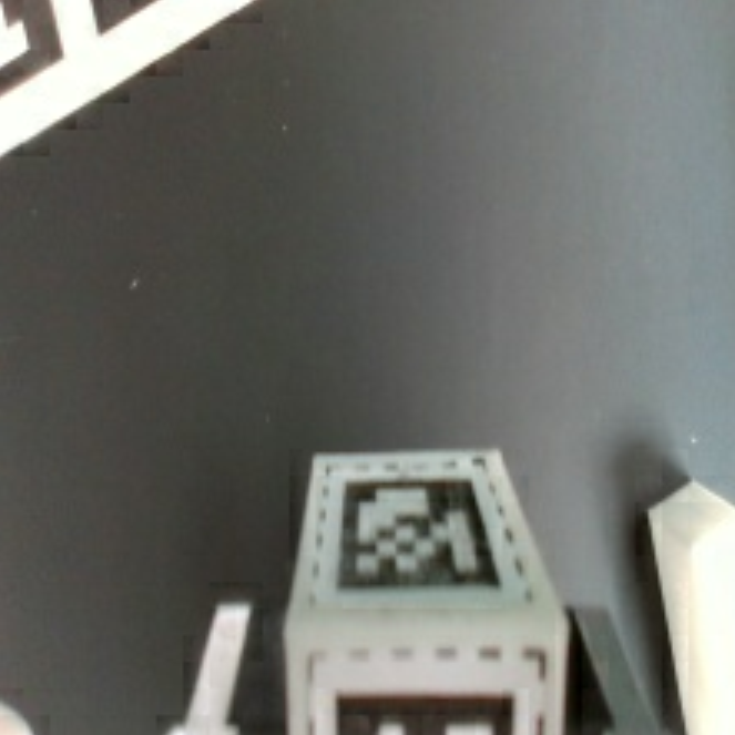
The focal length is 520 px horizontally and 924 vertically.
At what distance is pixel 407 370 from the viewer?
207 millimetres

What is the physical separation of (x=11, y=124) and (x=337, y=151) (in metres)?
0.120

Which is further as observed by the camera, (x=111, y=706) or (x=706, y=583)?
(x=111, y=706)

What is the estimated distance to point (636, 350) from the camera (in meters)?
0.209

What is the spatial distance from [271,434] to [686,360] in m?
0.167

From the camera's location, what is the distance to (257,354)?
0.670 ft

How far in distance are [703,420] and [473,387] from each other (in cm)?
9.4

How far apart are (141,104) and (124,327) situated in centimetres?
4.7

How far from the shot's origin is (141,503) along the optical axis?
206 mm

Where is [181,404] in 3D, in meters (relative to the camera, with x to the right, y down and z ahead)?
(-0.072, 0.008, 0.205)

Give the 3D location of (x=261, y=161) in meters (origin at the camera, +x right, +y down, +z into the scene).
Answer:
(-0.040, -0.044, 0.200)

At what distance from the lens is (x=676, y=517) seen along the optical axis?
0.201 meters

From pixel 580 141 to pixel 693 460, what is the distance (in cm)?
8.7

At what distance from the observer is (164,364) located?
0.204 m

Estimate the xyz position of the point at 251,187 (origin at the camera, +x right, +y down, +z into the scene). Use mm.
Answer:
(-44, -38, 200)

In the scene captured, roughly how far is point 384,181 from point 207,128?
0.220ft

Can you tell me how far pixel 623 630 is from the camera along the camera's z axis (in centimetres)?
21.6

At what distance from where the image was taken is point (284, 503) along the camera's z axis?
0.209 meters

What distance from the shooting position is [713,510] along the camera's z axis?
193 mm
